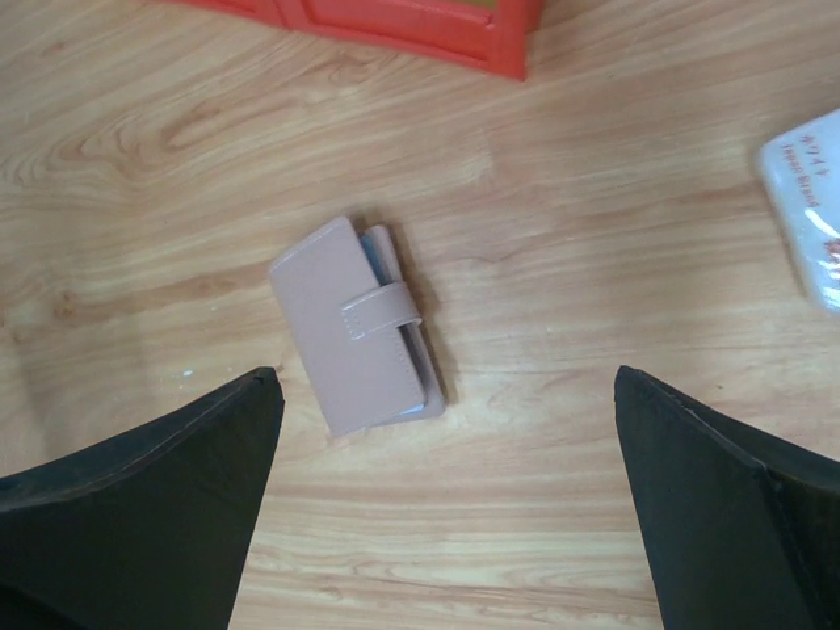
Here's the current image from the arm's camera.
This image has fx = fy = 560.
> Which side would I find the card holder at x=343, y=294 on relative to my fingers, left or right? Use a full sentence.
Relative to my fingers, the card holder at x=343, y=294 is on my left.
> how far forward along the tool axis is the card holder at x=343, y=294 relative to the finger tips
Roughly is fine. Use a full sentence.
The forward offset of the card holder at x=343, y=294 from the gripper's fingertips along the tool axis is 0.11 m.
